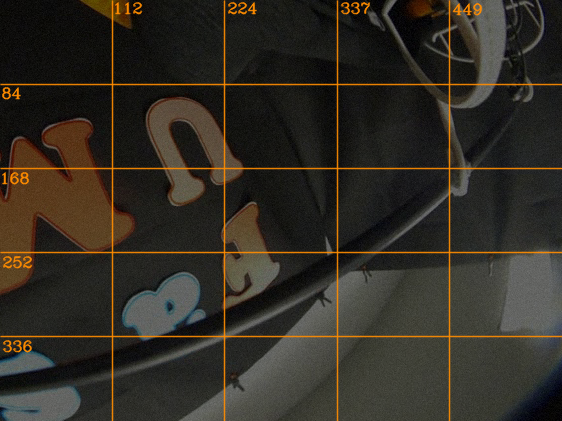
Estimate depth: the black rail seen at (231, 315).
about 180 mm

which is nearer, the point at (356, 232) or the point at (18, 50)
the point at (18, 50)

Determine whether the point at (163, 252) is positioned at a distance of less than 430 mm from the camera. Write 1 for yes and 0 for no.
0

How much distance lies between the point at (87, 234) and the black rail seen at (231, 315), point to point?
about 536 mm

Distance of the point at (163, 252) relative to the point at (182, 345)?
about 610 mm

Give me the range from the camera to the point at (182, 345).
about 165 mm

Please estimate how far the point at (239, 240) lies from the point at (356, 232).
about 662 mm

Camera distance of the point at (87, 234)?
about 568 mm

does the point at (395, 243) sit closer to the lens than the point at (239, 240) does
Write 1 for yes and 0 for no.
0

